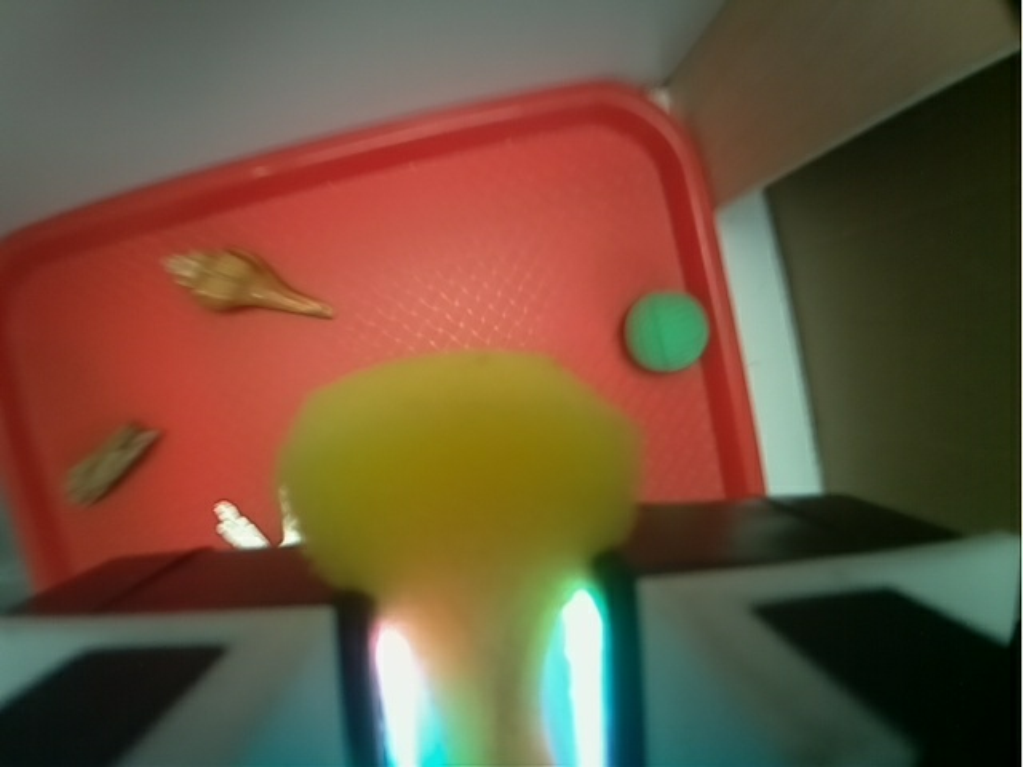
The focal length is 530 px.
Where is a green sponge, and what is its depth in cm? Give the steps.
Location: (665, 323)
Edges: (625, 332), (708, 332)
Apparent size = 708 - 625 = 83 px
Real size ≈ 4.0 cm
Distance = focal length · real size / apparent size = 530 · 4.0 / 83 = 25.5 cm
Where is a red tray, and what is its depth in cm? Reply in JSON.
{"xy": [509, 222], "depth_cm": 28.2}
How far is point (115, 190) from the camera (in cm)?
25.8
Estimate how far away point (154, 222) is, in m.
0.27
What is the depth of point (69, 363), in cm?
28.0
